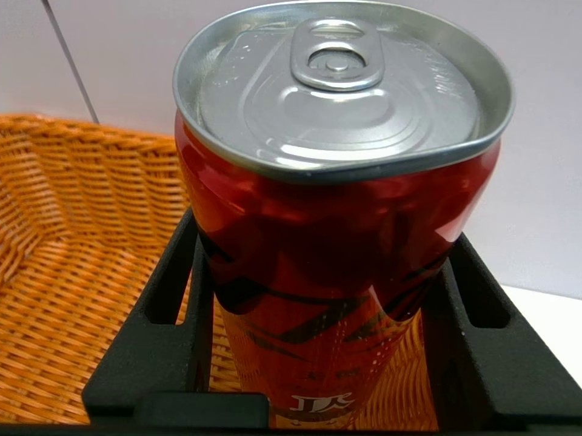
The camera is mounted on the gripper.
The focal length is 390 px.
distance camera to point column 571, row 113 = 17.8 cm
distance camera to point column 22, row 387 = 20.7 cm
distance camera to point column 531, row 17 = 15.1 cm
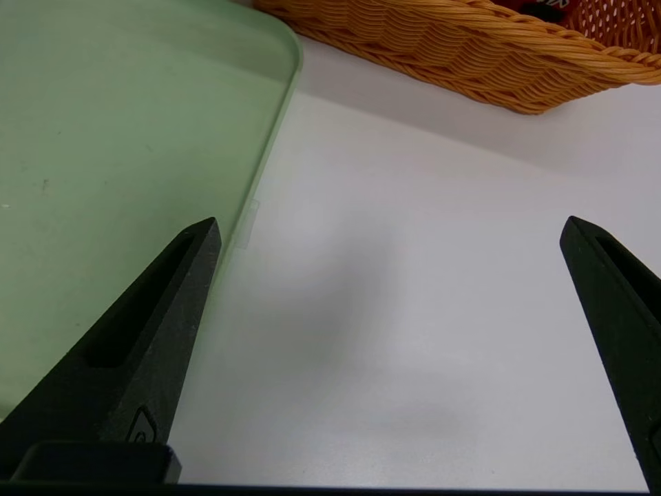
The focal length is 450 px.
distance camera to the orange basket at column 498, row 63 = 26.7 cm
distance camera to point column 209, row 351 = 23.0 cm
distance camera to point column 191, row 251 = 10.4 cm
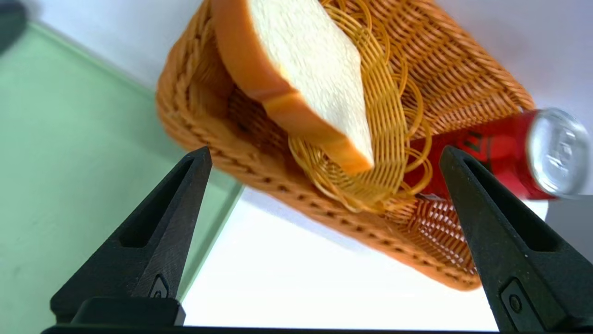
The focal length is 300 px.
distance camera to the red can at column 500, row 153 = 18.3 cm
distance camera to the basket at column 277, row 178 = 18.4 cm
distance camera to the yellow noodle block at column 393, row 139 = 23.5 cm
